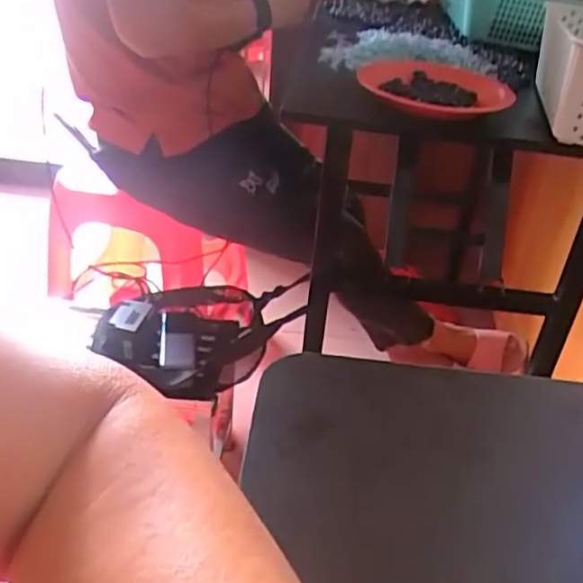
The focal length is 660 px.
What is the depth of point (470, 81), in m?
0.893
